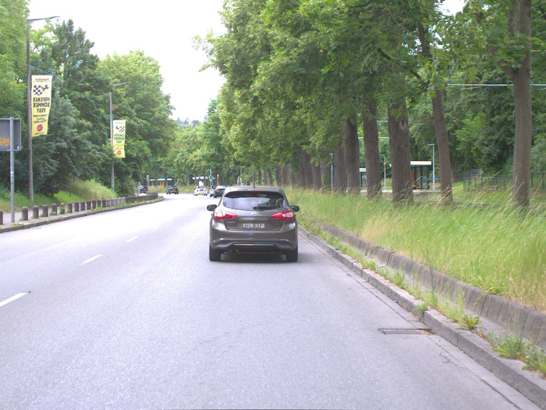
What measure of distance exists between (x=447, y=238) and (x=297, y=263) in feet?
21.3

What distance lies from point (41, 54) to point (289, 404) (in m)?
71.1

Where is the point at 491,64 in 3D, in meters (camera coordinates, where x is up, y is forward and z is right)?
(2.29, 19.32, 3.60)

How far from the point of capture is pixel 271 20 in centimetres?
2932

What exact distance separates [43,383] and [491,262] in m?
7.51

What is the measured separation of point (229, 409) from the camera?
793 centimetres

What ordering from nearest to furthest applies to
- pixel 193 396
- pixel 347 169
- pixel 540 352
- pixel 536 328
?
pixel 193 396 < pixel 540 352 < pixel 536 328 < pixel 347 169

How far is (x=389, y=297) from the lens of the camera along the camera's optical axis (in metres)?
16.2

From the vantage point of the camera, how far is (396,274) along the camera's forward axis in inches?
697

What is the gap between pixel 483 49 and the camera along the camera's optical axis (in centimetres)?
1936

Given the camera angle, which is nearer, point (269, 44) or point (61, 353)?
point (61, 353)

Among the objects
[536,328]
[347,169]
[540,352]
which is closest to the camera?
[540,352]

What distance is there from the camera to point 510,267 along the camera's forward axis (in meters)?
13.8

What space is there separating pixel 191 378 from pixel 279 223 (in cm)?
1313

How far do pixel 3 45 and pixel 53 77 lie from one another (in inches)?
144

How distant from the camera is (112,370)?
31.7 feet

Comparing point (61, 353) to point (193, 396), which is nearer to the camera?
point (193, 396)

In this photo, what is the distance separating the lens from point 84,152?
76724 millimetres

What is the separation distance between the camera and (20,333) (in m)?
11.8

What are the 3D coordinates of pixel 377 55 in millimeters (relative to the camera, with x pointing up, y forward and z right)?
(3941, 31029, 2779)

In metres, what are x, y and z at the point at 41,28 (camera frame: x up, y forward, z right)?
(11.62, 77.16, -15.31)

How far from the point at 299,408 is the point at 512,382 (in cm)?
207

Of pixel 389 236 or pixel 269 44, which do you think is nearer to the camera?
pixel 389 236
